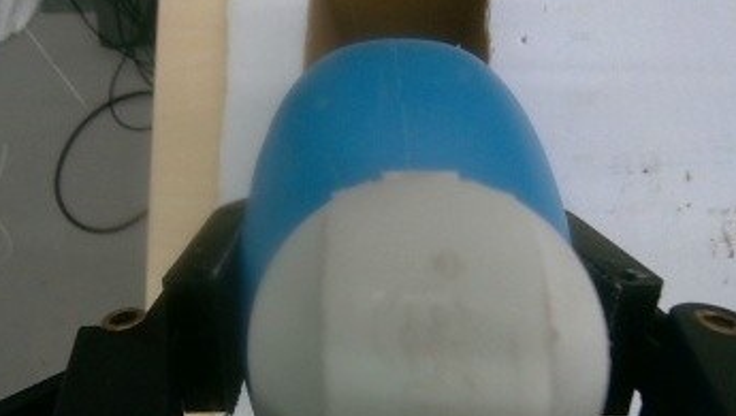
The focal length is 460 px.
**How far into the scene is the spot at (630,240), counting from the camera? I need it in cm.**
In this image, the depth of the spot at (630,240) is roughly 38.5 centimeters.

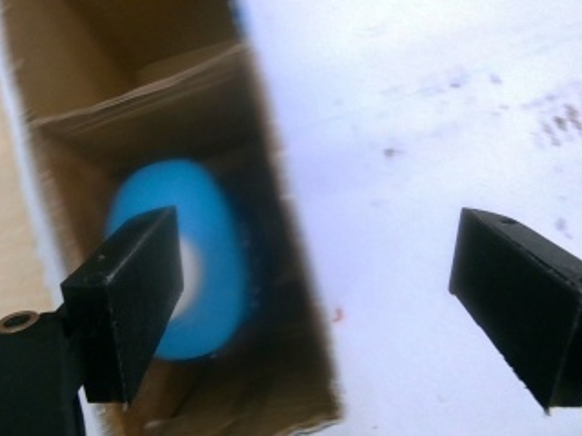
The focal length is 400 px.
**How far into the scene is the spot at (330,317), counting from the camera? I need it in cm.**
In this image, the depth of the spot at (330,317) is roughly 31.3 centimeters.

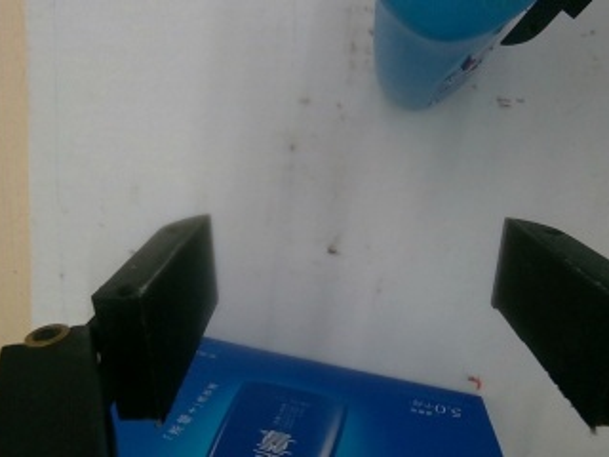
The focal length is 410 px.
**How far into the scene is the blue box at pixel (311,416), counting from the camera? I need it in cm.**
In this image, the depth of the blue box at pixel (311,416) is roughly 24.0 centimeters.

